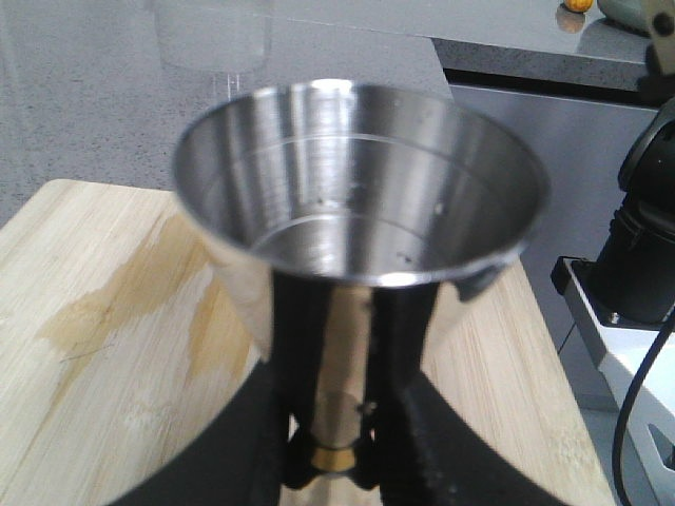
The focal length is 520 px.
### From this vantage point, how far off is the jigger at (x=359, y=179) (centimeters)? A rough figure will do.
Around 11cm.

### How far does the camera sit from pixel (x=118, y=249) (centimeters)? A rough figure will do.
Around 26cm.

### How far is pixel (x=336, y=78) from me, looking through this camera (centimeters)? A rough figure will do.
Around 55cm.

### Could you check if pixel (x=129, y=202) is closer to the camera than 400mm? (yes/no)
Yes.

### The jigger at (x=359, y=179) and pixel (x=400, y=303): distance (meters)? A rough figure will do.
Around 0.05m.

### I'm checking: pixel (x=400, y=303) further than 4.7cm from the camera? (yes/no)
Yes.

